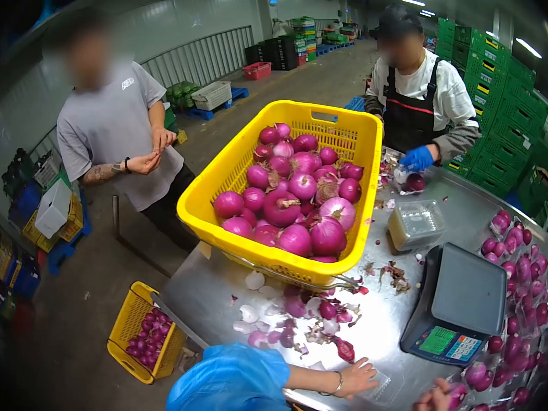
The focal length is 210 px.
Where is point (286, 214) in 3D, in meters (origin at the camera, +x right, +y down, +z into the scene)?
(0.035, 0.025, 0.600)

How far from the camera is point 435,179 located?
77.0 cm

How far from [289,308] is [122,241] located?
30.92 inches

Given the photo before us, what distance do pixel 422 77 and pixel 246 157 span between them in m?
0.777

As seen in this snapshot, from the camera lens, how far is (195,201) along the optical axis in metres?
0.505

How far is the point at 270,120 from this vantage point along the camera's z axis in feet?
2.431

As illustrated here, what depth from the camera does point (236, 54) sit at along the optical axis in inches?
198.51

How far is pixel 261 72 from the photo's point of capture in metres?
4.509

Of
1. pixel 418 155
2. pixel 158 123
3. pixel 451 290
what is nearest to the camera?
pixel 451 290

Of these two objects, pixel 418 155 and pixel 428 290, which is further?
pixel 418 155

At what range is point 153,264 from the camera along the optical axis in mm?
839

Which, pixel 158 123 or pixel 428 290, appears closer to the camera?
pixel 428 290

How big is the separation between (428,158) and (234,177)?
0.701 metres

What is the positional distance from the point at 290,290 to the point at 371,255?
289 millimetres

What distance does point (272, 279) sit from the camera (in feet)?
2.059

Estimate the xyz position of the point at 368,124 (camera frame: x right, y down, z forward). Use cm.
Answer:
(32.4, -27.8, 63.4)

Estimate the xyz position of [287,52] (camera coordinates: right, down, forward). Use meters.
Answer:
(0.379, -4.538, 5.025)

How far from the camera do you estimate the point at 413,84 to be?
2.026 ft

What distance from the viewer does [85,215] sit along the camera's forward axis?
74.93 inches

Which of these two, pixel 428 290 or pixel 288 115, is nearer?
pixel 428 290

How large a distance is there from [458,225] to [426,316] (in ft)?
1.674

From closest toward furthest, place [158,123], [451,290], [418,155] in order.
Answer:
[451,290] → [418,155] → [158,123]

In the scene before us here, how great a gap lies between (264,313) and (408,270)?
48.8cm
